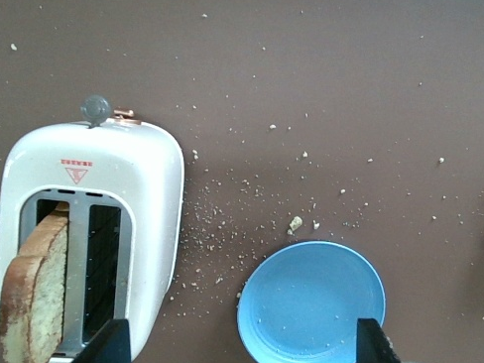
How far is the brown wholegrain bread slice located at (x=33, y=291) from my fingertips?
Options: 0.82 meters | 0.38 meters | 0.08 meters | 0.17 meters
0.17 meters
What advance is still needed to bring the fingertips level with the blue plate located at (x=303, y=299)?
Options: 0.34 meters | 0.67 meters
0.34 meters
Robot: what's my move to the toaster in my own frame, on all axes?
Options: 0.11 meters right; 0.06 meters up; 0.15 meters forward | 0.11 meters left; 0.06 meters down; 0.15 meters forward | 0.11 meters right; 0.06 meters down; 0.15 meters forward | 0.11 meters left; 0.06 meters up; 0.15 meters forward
0.11 meters left; 0.06 meters up; 0.15 meters forward
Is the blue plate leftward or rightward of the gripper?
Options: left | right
right
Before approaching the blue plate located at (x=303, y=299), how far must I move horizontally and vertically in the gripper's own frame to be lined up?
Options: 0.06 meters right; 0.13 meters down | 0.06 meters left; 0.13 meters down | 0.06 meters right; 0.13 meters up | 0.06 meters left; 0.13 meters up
0.06 meters right; 0.13 meters down
